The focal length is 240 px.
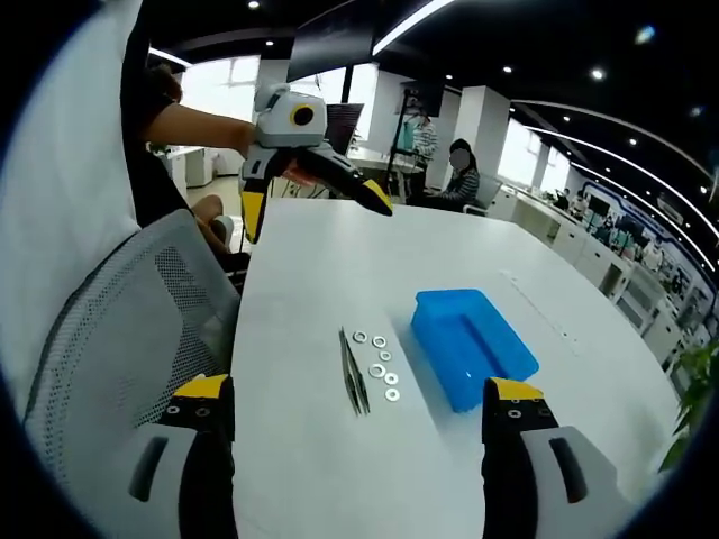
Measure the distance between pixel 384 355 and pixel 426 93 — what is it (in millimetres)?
2006

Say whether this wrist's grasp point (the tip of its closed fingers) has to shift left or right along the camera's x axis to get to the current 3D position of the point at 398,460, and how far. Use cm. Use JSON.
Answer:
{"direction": "right", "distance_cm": 3.1}

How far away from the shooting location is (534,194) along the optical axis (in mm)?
4222

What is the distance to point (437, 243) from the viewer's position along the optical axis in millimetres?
608

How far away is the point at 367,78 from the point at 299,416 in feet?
15.912

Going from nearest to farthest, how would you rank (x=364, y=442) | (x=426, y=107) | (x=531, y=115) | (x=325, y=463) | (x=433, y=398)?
(x=325, y=463) < (x=364, y=442) < (x=433, y=398) < (x=426, y=107) < (x=531, y=115)

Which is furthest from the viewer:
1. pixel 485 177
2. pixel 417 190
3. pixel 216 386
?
pixel 417 190

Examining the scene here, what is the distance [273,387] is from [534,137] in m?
6.673

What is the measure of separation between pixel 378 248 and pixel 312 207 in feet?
0.950

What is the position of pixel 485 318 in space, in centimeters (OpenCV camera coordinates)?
(19.0, 6.7, 32.3)

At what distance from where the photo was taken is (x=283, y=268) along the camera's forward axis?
0.400 metres

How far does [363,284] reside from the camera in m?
0.400

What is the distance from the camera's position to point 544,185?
15.010 feet

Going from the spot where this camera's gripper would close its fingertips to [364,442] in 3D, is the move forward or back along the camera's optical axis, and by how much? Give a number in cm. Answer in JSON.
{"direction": "forward", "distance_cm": 5.9}

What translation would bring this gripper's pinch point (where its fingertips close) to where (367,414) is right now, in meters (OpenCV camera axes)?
(0.003, 0.082, 0.087)

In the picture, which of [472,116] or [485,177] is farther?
[472,116]

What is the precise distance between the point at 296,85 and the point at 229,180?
2100mm

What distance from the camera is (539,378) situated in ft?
0.858

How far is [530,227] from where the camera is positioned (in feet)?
8.445

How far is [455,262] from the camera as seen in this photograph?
1.738ft

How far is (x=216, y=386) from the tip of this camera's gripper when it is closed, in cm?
8.2

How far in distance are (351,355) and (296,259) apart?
0.744ft

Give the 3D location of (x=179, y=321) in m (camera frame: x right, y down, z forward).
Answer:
(-0.211, 0.055, 0.213)

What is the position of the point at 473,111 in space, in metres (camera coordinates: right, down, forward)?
(2.016, -2.920, 3.163)

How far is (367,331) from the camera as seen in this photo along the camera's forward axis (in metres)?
0.313

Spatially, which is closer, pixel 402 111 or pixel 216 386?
pixel 216 386
